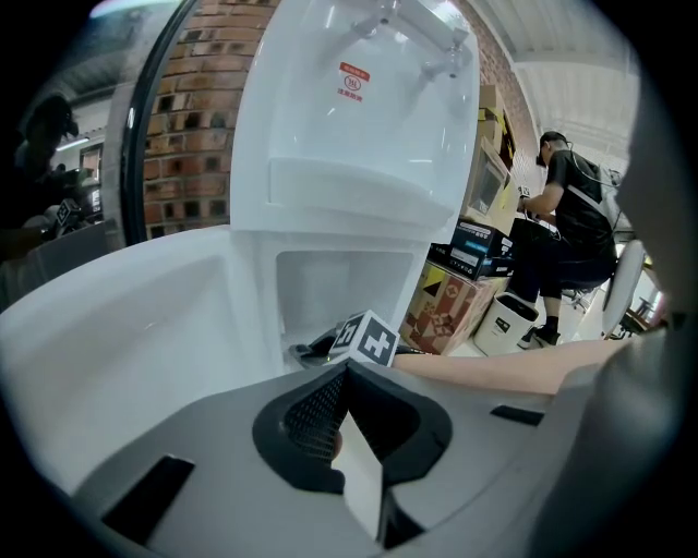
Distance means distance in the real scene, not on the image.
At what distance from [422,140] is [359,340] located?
0.870 feet

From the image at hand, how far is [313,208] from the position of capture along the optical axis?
12.4 centimetres

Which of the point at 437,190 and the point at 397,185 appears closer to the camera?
the point at 397,185

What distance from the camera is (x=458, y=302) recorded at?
406 millimetres

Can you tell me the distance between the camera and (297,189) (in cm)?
10.9

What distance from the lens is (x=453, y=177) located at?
190 millimetres

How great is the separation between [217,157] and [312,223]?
42.3 cm

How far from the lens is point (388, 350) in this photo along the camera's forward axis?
204 millimetres

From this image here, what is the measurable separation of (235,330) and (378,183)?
0.197 metres

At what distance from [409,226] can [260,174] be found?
0.156 m

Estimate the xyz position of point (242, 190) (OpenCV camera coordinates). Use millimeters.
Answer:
(-78, -63, 100)

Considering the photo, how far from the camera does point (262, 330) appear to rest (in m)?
0.182

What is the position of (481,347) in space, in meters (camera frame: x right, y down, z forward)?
(0.579, 0.314, 0.573)

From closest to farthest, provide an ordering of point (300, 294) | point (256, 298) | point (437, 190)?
point (256, 298) → point (437, 190) → point (300, 294)

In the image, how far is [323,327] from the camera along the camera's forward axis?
434 mm

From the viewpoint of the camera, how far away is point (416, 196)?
0.135 meters

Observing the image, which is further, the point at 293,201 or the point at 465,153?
the point at 465,153
